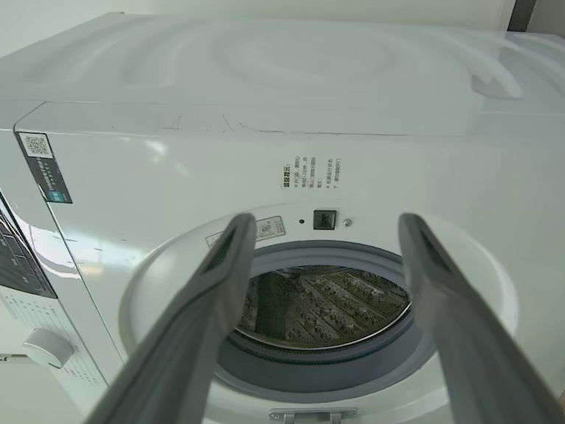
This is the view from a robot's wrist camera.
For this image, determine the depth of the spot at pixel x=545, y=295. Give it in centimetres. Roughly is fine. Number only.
39
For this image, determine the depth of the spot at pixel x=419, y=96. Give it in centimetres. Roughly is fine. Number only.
35
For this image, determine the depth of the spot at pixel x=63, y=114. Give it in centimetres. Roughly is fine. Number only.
31
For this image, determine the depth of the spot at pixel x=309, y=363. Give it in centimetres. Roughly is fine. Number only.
63
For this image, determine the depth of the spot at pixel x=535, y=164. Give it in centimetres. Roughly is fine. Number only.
29
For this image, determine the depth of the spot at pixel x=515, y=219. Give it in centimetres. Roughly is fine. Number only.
32
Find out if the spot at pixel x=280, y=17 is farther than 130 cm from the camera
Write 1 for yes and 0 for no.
0
